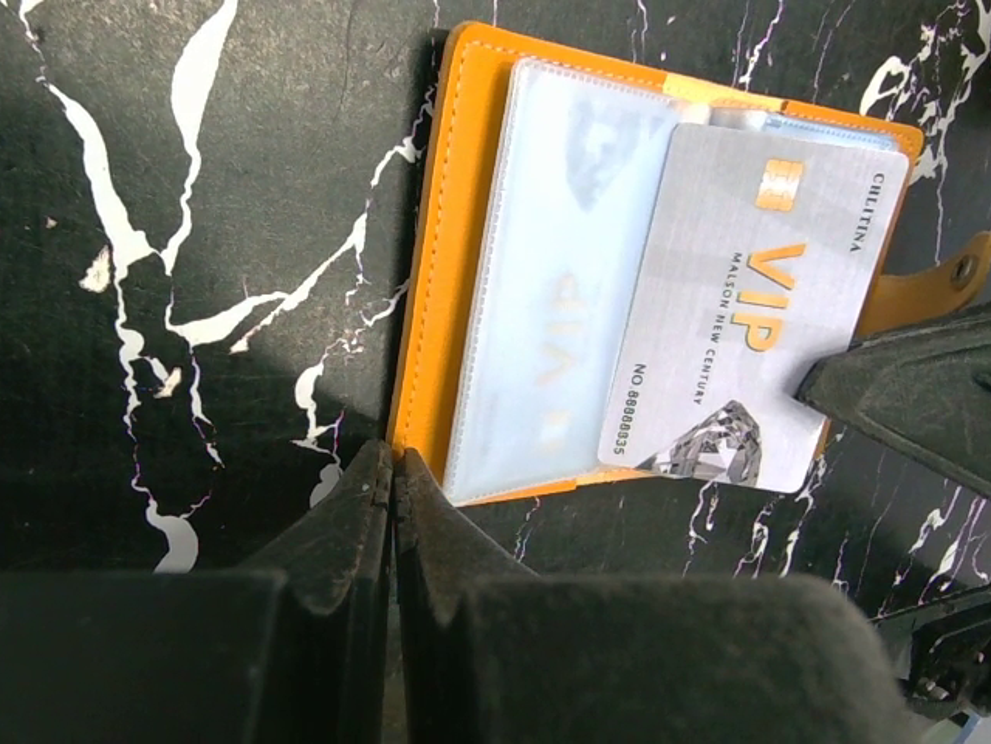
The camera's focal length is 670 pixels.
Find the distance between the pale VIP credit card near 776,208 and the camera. 15.7 centimetres
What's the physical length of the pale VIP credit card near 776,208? 8.6 centimetres
